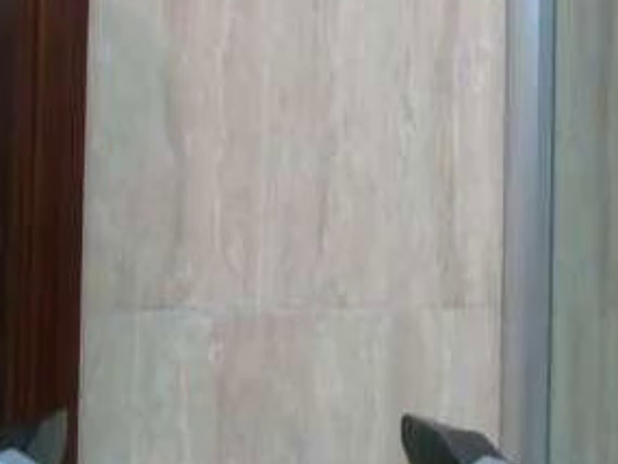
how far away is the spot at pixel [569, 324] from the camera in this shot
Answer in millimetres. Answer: 887 millimetres
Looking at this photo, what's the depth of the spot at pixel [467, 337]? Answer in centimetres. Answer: 81.9 centimetres
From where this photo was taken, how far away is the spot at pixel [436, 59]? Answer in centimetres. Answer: 79.7 centimetres
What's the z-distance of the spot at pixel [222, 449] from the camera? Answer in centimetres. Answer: 66.3 centimetres
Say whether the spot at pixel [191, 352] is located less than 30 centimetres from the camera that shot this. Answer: No
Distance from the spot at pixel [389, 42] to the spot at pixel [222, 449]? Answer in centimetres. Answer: 36.0 centimetres
